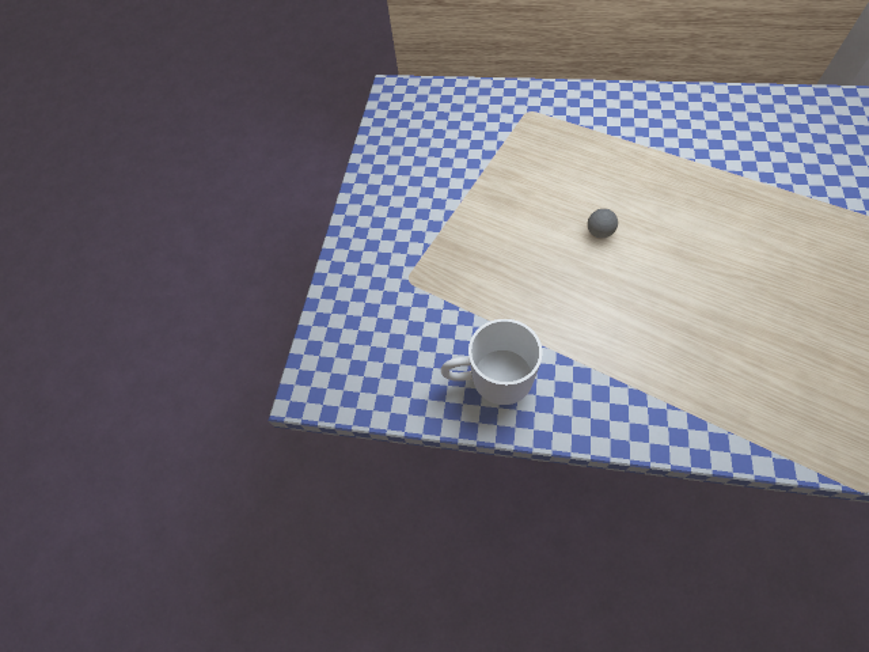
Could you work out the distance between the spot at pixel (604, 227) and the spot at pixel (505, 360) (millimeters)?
225 mm
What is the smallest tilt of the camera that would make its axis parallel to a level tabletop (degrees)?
61°
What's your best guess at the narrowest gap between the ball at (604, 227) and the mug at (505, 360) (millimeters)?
198 mm
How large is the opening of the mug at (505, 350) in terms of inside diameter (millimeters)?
73 mm
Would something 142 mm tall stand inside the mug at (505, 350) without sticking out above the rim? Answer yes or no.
no
